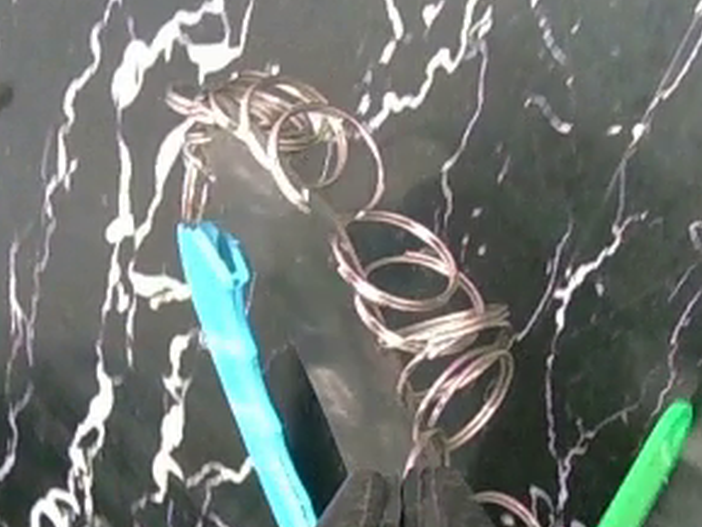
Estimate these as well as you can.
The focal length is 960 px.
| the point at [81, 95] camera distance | 0.319 meters |
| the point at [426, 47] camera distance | 0.242 meters |
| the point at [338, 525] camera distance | 0.111 meters |
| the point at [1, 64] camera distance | 0.342 meters |
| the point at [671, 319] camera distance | 0.208 meters |
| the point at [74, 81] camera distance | 0.321 meters |
